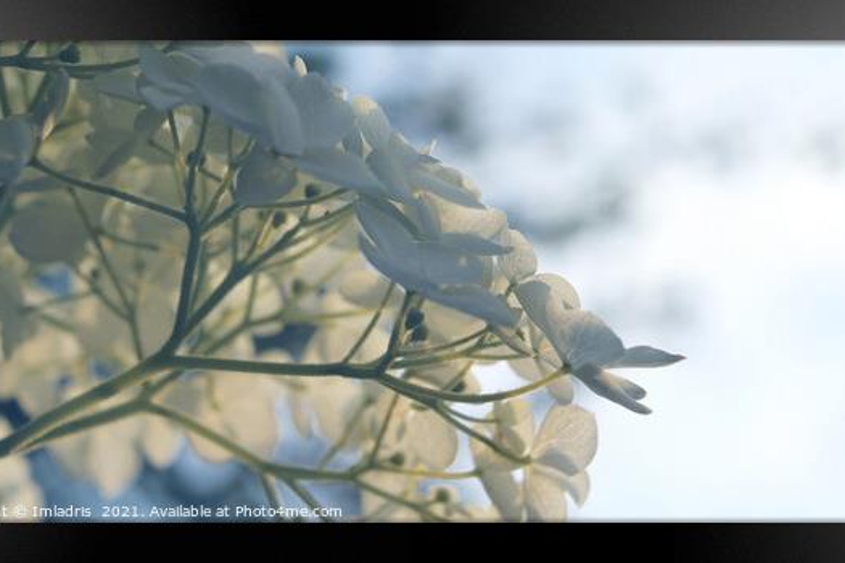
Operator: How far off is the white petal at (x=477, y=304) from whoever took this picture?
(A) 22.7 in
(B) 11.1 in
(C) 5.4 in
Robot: B
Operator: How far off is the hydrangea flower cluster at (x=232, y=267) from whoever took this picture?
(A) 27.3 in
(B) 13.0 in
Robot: B
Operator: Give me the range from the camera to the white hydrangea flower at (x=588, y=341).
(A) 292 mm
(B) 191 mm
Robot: A
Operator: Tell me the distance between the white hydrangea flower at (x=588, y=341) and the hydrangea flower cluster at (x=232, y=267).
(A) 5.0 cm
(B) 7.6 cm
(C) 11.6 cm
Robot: B
